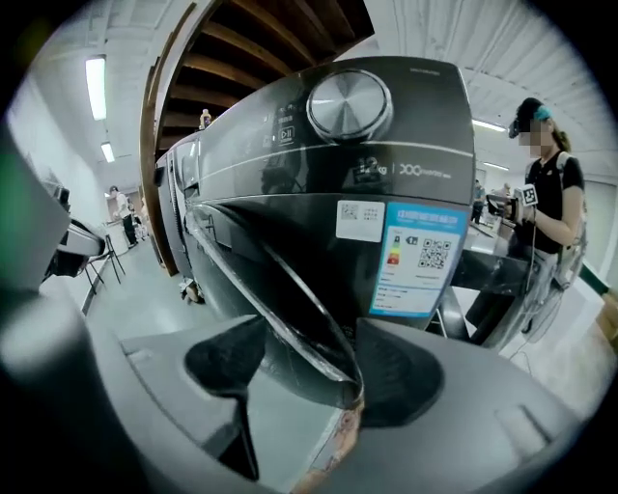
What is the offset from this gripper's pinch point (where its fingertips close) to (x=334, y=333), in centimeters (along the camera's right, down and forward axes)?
(3.0, 2.7, 1.6)

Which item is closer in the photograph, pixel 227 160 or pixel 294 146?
pixel 294 146

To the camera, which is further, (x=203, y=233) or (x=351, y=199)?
(x=203, y=233)

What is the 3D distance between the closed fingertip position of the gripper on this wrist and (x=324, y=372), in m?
0.084

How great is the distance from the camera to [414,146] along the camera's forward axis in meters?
0.080

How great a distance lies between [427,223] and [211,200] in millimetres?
289

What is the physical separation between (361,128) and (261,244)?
119 millimetres

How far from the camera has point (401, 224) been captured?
0.336ft

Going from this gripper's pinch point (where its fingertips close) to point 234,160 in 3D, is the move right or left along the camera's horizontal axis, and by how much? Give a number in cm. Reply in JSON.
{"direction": "left", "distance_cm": 9.1}

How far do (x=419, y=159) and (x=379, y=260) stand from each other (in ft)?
0.282

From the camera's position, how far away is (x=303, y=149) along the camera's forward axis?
0.116 metres

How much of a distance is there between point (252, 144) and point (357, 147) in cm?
11.7

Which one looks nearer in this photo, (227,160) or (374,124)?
(374,124)

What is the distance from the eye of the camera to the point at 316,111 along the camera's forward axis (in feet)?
0.291

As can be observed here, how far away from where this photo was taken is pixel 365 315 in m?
0.140

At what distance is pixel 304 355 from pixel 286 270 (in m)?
0.094

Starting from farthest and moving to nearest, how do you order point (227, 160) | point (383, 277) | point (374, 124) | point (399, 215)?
point (227, 160), point (383, 277), point (399, 215), point (374, 124)

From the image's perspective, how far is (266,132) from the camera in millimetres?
127

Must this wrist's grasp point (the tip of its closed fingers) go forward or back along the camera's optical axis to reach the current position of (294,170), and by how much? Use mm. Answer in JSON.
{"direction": "forward", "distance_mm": 20}

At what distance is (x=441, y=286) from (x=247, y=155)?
241 millimetres

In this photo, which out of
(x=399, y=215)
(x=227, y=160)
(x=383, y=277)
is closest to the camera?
(x=399, y=215)

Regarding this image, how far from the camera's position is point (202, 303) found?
926mm

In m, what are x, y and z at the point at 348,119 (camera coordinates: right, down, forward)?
(0.027, -0.090, 0.082)

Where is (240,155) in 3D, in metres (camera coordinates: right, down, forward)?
(-0.085, -0.111, 0.153)

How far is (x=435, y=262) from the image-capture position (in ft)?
0.324

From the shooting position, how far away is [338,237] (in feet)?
0.420

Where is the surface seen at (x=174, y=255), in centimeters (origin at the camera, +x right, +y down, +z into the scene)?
(-93.8, 5.9, 79.7)
